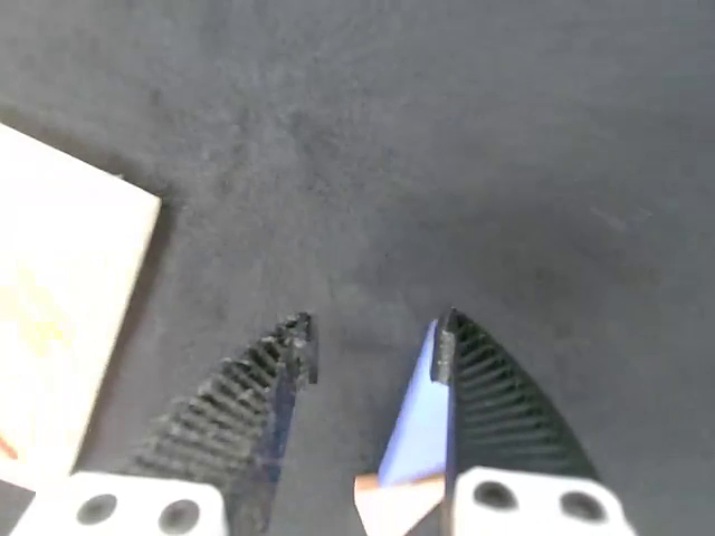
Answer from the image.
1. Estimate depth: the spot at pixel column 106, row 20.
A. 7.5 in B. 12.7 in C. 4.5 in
C.
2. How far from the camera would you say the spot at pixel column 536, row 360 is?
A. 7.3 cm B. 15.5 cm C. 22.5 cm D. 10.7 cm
B.
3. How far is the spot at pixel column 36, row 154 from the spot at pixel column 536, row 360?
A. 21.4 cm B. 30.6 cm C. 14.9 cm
C.
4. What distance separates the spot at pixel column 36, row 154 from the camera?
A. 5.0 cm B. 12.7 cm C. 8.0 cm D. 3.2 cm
B.
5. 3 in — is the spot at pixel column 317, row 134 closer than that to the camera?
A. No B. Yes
A.
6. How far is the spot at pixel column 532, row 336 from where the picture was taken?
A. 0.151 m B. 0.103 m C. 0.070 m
A.
